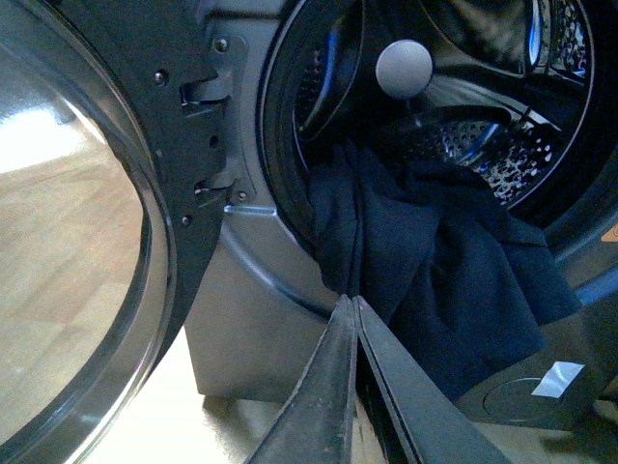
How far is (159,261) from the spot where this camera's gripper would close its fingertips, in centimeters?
20.1

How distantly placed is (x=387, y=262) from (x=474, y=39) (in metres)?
0.522

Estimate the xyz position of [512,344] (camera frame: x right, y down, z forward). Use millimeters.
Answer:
(217, 114, 407)

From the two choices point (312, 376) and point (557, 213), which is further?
point (557, 213)

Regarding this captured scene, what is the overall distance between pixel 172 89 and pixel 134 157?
0.103m

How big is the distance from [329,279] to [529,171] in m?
0.328

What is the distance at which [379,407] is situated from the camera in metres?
0.069

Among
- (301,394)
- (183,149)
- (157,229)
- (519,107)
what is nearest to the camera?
(301,394)

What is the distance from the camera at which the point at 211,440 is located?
617 mm

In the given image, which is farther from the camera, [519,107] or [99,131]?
[519,107]

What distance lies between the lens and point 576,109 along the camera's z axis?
1.453 ft

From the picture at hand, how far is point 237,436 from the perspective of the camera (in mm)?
622

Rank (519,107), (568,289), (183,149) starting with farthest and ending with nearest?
(519,107), (568,289), (183,149)

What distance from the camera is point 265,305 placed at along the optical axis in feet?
1.684

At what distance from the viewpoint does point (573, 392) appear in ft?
1.852

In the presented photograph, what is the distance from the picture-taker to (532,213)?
0.484 metres

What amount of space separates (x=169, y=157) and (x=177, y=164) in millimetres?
12

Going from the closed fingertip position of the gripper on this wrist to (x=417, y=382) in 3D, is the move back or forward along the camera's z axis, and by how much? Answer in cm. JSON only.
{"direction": "back", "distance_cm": 3.3}

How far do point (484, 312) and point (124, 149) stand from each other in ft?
1.236

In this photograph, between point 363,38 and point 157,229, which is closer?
point 157,229

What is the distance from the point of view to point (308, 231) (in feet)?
1.490

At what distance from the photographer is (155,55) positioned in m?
0.263

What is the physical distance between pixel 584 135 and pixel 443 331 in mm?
262

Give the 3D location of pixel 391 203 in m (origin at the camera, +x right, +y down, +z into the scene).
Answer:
(0.098, -0.040, 0.457)

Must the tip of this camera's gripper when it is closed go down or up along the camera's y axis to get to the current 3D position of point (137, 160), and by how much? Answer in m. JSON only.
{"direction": "up", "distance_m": 0.064}

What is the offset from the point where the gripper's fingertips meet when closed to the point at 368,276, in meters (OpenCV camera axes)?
(0.057, 0.022, 0.326)

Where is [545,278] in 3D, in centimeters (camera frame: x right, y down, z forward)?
(26.0, 4.5, 42.1)
